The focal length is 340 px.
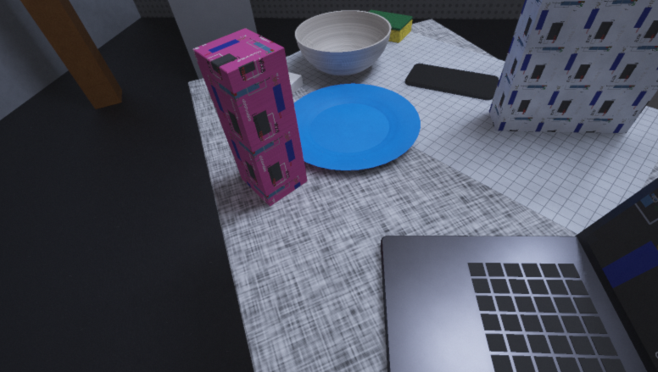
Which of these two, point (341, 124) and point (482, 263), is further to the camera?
point (341, 124)

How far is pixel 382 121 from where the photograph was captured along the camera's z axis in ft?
1.88

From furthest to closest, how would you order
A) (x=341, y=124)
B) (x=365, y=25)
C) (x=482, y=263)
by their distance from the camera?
(x=365, y=25) > (x=341, y=124) > (x=482, y=263)

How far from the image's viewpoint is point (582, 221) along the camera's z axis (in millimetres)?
417

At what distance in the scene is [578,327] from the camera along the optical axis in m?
0.32

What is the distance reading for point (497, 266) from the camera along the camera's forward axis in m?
0.37

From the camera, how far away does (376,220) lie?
0.44 meters

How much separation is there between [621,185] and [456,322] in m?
0.32

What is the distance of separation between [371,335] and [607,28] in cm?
45.7

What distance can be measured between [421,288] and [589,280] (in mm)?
174

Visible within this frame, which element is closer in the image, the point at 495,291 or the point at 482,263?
the point at 495,291

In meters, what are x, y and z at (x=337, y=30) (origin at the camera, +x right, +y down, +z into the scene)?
(0.017, -0.341, 0.741)

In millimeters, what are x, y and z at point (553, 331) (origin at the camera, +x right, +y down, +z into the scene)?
(213, 138, 323)

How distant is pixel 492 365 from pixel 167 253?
1385 mm

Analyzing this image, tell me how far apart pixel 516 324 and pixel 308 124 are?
408 mm

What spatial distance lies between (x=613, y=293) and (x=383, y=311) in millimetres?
227

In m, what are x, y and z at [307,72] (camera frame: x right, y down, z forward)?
(-0.046, -0.239, 0.709)

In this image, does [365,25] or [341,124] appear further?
[365,25]

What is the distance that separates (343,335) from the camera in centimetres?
34.8

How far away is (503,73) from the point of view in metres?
0.52

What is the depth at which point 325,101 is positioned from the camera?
2.020 feet

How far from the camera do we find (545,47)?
17.15 inches

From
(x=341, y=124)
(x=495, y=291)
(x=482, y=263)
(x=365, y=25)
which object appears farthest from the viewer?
(x=365, y=25)
